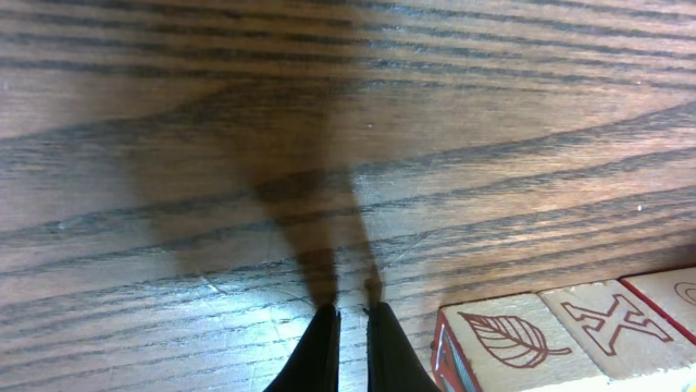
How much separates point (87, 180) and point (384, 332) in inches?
2.63

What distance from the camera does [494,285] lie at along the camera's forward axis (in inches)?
4.05

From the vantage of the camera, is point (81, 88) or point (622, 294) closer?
point (81, 88)

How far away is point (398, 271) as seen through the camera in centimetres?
9.3

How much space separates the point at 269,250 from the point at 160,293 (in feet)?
0.09

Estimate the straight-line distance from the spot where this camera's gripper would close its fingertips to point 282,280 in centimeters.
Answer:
2.2

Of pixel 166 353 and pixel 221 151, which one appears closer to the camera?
pixel 221 151

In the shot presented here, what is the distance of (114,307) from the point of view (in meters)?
0.08

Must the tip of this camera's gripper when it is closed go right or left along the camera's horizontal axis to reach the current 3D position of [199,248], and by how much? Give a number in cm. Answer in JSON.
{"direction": "left", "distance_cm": 3.3}

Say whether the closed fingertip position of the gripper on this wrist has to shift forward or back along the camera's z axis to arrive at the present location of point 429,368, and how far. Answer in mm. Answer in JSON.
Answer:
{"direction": "forward", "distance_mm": 22}

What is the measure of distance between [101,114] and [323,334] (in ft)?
0.20

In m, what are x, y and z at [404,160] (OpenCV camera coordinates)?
(0.012, -0.008, 0.077)

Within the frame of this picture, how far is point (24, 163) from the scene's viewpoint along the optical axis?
6.4 cm

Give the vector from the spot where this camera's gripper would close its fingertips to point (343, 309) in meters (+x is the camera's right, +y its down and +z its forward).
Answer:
(-0.001, -0.003, 0.002)

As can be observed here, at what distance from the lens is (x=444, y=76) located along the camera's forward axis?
0.07m

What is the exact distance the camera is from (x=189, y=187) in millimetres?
72

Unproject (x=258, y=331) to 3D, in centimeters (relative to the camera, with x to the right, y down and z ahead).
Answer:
(-2.5, 3.7, 9.6)

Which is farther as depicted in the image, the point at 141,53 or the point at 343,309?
the point at 343,309

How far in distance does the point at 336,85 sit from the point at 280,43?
0.041 ft

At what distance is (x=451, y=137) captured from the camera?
76 millimetres

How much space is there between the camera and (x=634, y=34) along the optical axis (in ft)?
0.23

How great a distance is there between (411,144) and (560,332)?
0.07 metres

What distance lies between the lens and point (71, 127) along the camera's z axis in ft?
0.20

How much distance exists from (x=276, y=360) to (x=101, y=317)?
4.7 cm

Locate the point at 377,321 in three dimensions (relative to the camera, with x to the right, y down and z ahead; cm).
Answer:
(0.6, 2.9, 8.1)
